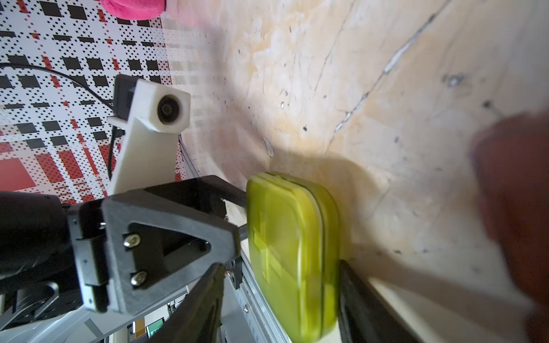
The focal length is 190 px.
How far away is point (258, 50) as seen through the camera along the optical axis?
12.2 centimetres

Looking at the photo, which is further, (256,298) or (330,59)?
(256,298)

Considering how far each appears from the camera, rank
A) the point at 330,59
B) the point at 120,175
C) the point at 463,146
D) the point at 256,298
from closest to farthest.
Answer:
the point at 463,146, the point at 330,59, the point at 120,175, the point at 256,298

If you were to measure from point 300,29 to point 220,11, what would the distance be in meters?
0.104

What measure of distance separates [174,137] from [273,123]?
89 millimetres

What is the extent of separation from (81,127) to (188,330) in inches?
21.59

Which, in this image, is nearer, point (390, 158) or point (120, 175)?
point (390, 158)

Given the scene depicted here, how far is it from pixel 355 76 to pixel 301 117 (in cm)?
3.4

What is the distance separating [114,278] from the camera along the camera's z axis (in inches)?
4.58

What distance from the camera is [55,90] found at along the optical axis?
376 millimetres

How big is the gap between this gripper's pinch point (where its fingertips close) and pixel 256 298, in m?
0.174

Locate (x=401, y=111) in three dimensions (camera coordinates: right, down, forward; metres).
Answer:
(0.041, -0.017, 0.062)

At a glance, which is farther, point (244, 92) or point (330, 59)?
point (244, 92)

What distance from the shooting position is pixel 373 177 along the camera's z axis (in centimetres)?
7.6

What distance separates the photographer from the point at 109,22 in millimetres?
380

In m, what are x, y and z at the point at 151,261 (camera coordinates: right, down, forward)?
(-0.079, 0.055, 0.121)

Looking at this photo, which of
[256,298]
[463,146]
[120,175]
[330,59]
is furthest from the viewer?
[256,298]

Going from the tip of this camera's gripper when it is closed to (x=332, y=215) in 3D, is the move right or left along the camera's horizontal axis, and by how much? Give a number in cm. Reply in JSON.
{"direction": "right", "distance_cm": 2.5}

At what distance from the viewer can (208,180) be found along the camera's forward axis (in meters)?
0.174

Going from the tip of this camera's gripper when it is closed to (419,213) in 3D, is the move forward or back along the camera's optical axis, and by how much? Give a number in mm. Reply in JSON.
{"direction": "back", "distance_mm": 31}

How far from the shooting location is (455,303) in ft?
0.202

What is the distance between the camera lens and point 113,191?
0.443 ft

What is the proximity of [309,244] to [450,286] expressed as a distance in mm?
47

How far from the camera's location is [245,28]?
5.07 inches

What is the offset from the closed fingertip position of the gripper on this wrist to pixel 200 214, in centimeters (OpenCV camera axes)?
(-4.5, -2.6, 1.8)

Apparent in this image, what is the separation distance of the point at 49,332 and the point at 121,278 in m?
0.289

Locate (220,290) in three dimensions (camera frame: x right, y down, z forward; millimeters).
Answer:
(-27, 55, 94)
